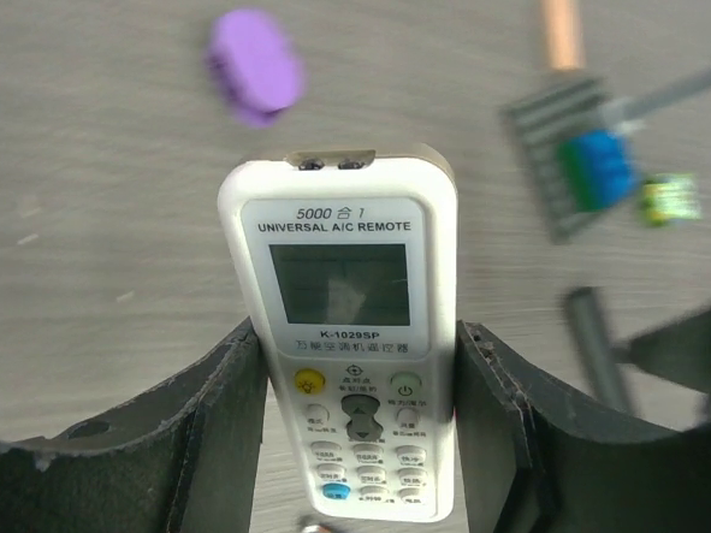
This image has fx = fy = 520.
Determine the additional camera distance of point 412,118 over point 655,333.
about 12.6 cm
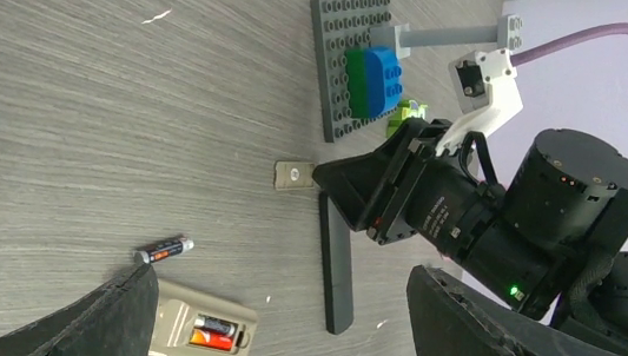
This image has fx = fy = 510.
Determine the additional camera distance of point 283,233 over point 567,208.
about 15.0 cm
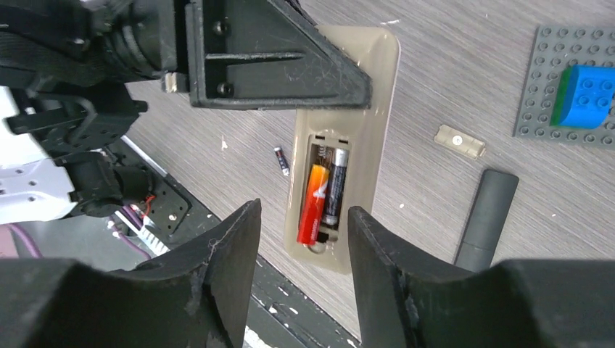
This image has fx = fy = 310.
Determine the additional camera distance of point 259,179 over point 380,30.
about 32.8 cm
